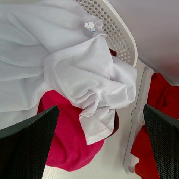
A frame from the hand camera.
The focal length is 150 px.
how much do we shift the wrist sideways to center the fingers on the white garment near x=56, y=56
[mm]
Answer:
66 mm left
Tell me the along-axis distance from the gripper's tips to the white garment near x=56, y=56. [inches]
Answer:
3.8 in
